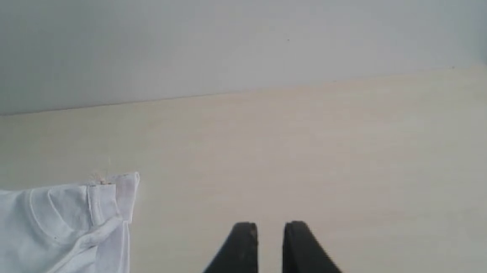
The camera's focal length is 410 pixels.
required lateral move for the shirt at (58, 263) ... left
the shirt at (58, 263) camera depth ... 32.5 cm
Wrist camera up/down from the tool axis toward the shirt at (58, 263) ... down
